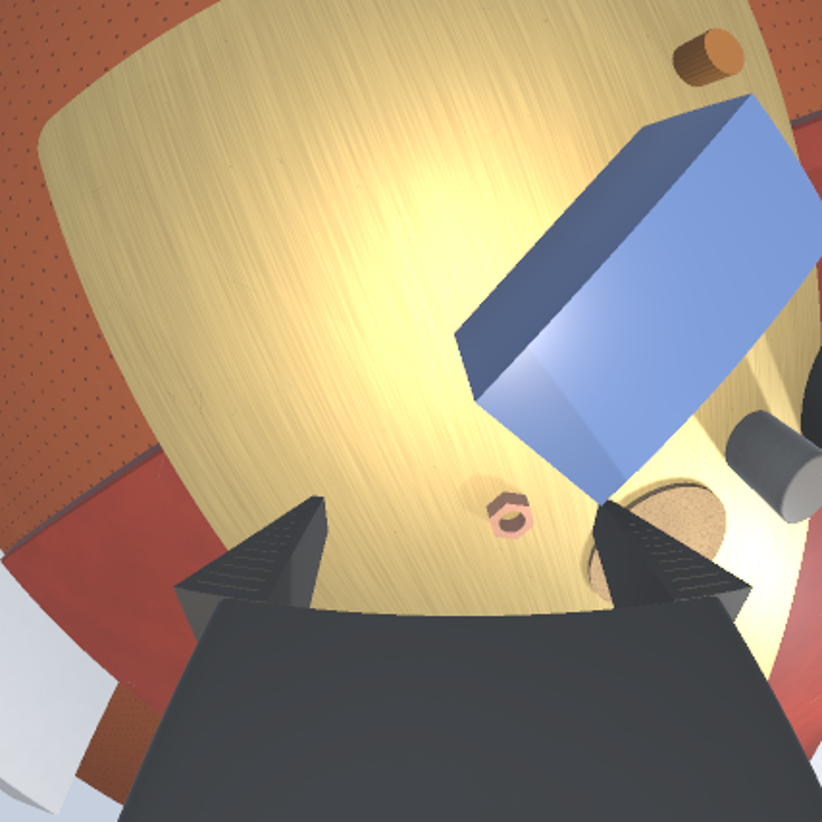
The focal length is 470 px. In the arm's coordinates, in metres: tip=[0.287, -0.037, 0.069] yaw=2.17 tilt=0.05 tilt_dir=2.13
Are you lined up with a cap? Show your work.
Cap: at (709, 58)
Spot straight below the gripper: (454, 459)
Error right in the image ~ 0.090 m
Error up in the image ~ 0.174 m
Image right, in the arm's axes = (cos(yaw), sin(yaw)) = (cos(2.17), sin(2.17)) = (-0.564, 0.826)
Image up, in the arm's axes = (-sin(yaw), cos(yaw)) = (-0.826, -0.564)
Move = error right * image right + error up * image up = 0.090 * (-0.564, 0.826) + 0.174 * (-0.826, -0.564) = (-0.194, -0.024) m
Target = tip + move = (0.287, -0.037) + (-0.194, -0.024) = (0.093, -0.061) m
Distance to move = sqrt((-0.194)**2 + (-0.024)**2) = 0.195 m
Lined up (within 0.02 m)? 0.195 >= 0.02, so no
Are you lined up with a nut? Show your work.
Nut: at (513, 524)
Spot straight below the gripper: (454, 459)
Error right in the image ~ 0.028 m
Error up in the image ~ -0.033 m
Image right, in the arm's axes = (cos(yaw), sin(yaw)) = (cos(2.17), sin(2.17)) = (-0.564, 0.826)
Image up, in the arm's axes = (-sin(yaw), cos(yaw)) = (-0.826, -0.564)
Move = error right * image right + error up * image up = 0.028 * (-0.564, 0.826) + (-0.033) * (-0.826, -0.564) = (0.011, 0.042) m
Target = tip + move = (0.287, -0.037) + (0.011, 0.042) = (0.298, 0.005) m
Distance to move = sqrt(0.011**2 + 0.042**2) = 0.043 m
Lined up (within 0.02 m)? 0.043 >= 0.02, so no
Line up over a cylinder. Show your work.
Cylinder: at (780, 466)
Spot straight below the gripper: (454, 459)
Error right in the image ~ 0.143 m
Error up in the image ~ 0.013 m
Image right, in the arm's axes = (cos(yaw), sin(yaw)) = (cos(2.17), sin(2.17)) = (-0.564, 0.826)
Image up, in the arm's axes = (-sin(yaw), cos(yaw)) = (-0.826, -0.564)
Move = error right * image right + error up * image up = 0.143 * (-0.564, 0.826) + 0.013 * (-0.826, -0.564) = (-0.091, 0.111) m
Target = tip + move = (0.287, -0.037) + (-0.091, 0.111) = (0.196, 0.074) m
Distance to move = sqrt((-0.091)**2 + 0.111**2) = 0.144 m
Lined up to begin with (within 0.02 m)? 0.144 >= 0.02, so no
